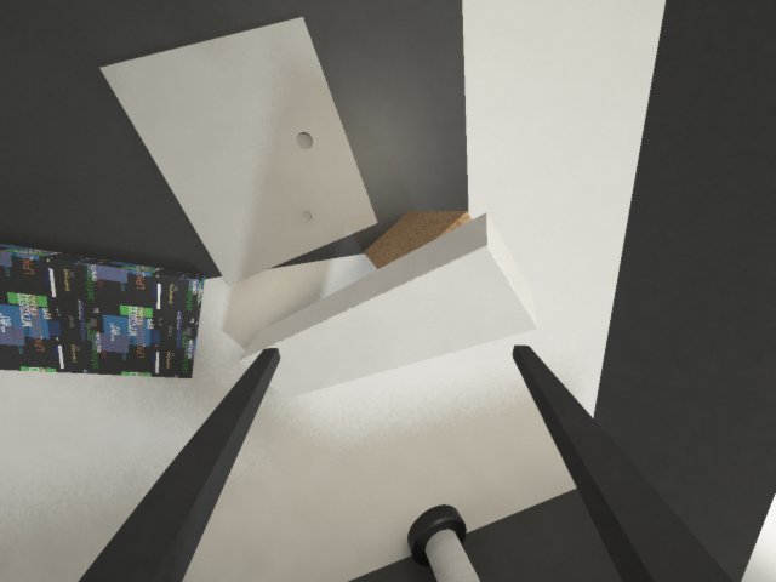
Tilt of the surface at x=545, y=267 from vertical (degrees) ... 90
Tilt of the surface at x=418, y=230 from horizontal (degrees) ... 90
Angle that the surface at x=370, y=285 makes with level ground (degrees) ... 90
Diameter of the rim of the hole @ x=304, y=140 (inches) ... 0.6
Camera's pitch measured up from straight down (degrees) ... 23
